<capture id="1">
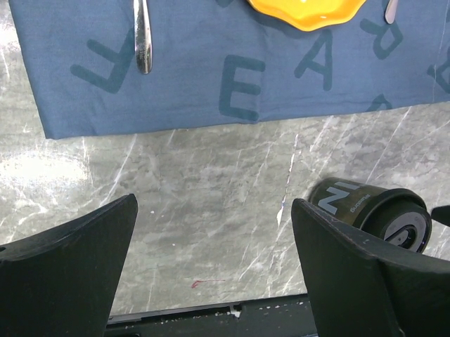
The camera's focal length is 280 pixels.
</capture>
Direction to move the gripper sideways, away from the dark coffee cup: left.
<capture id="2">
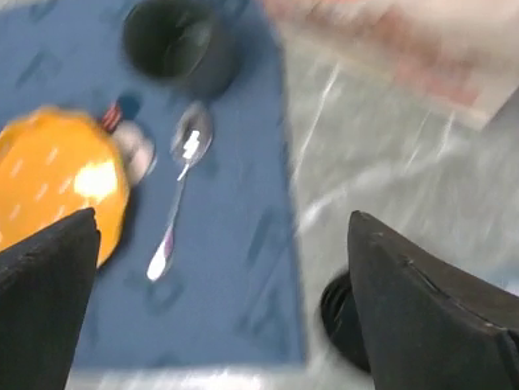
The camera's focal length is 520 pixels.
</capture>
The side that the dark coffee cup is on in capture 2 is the left.
